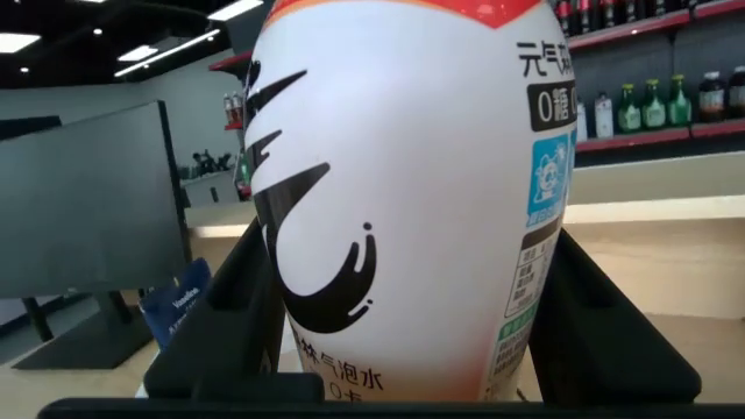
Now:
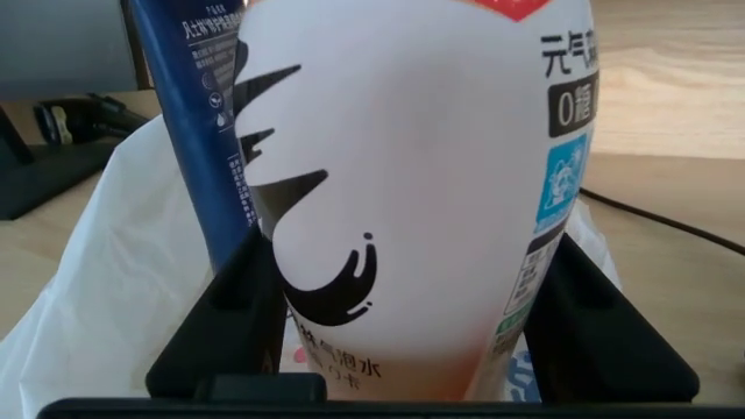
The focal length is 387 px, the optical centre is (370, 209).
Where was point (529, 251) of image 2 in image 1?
on the gripper
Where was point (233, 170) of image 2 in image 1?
hidden
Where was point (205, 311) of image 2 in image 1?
on the gripper
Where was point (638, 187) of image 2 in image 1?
hidden
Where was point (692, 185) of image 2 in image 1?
hidden
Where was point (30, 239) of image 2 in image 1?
[118, 383]
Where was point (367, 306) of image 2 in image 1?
moved
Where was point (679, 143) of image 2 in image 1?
hidden
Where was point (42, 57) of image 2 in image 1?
[139, 267]
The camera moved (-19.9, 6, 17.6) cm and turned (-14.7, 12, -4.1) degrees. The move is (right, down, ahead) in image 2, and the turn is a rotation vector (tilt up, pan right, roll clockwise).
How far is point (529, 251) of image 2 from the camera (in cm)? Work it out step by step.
Match in image 1: it moves with the camera, so can't triangulate
Depth ≈ 7.2 cm
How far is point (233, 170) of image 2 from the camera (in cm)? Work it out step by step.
Match in image 1: hidden, so can't triangulate
Depth ≈ 14.8 cm
